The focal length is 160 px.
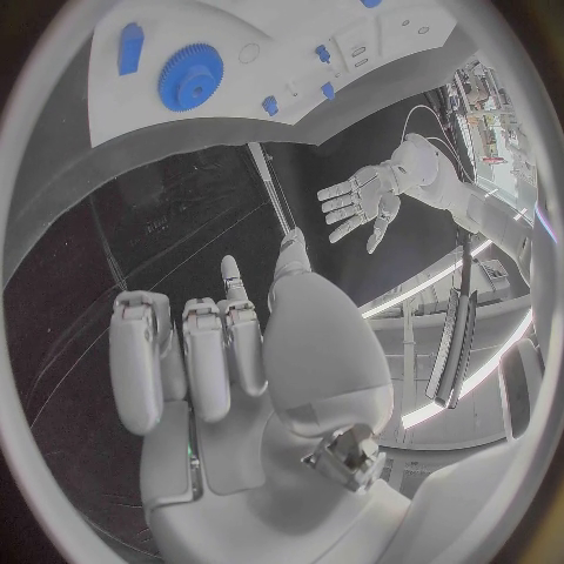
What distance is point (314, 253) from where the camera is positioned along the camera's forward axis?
116.0 centimetres

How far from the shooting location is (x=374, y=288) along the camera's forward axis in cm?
118.8

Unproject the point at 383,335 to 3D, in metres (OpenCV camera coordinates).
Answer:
(2.206, 0.888, 2.777)

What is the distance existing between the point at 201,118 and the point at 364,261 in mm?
1239

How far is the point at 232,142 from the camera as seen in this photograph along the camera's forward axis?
262mm

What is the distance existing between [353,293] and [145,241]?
139.6 cm

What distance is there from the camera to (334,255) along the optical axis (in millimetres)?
1146

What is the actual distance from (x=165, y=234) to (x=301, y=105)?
0.590 m

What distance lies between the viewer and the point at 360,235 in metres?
1.041

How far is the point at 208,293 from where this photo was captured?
668 millimetres

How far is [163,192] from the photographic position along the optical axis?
50.8 centimetres

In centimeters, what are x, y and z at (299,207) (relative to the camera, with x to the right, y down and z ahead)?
(15.2, -41.0, 104.0)

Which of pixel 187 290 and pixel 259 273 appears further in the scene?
pixel 259 273

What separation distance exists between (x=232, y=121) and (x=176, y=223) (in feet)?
1.625

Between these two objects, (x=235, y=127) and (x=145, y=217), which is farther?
(x=145, y=217)

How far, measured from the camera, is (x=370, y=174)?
28.0 centimetres

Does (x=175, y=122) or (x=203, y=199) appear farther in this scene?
(x=203, y=199)

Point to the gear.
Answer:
(190,76)
